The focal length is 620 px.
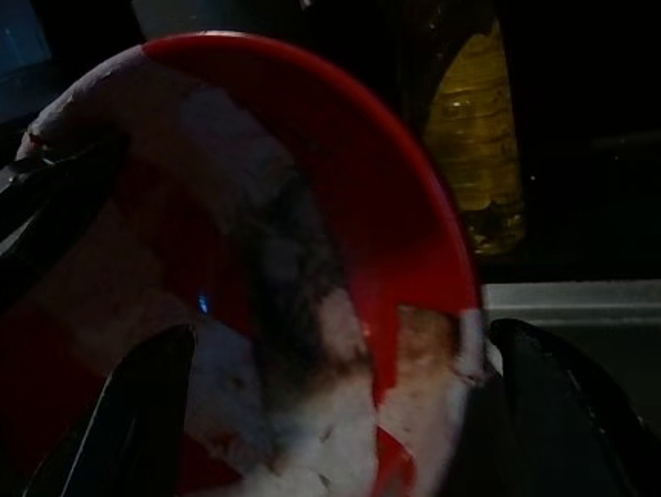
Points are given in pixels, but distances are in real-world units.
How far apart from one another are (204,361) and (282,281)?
0.04m

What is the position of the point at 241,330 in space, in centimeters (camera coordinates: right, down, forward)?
(-2.7, 2.5, 18.8)

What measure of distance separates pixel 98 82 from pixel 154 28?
1.067 ft

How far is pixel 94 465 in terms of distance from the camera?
0.235ft

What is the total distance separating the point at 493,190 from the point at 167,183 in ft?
1.09

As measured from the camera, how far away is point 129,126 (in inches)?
6.10

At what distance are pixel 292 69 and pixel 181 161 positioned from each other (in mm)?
51

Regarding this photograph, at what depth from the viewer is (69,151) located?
0.15 metres

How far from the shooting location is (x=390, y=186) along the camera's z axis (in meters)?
0.14

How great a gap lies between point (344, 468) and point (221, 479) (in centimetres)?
4.0

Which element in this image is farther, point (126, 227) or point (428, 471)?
point (126, 227)

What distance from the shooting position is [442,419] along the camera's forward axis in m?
0.13

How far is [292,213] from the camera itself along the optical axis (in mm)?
174

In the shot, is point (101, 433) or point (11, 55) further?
point (11, 55)

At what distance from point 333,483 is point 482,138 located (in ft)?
1.11

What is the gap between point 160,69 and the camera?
0.460 feet

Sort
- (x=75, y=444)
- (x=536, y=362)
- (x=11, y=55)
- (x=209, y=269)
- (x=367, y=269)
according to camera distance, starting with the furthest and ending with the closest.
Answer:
(x=11, y=55) > (x=209, y=269) > (x=367, y=269) > (x=536, y=362) > (x=75, y=444)

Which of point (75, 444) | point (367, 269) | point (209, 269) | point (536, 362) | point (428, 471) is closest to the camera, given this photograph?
point (75, 444)

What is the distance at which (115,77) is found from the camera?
140 millimetres

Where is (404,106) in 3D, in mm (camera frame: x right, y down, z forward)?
(55, -108, 473)

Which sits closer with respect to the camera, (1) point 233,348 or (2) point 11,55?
(1) point 233,348

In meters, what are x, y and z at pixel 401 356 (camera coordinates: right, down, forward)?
(0.017, 0.027, 0.154)

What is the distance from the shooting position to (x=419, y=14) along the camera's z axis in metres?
0.42
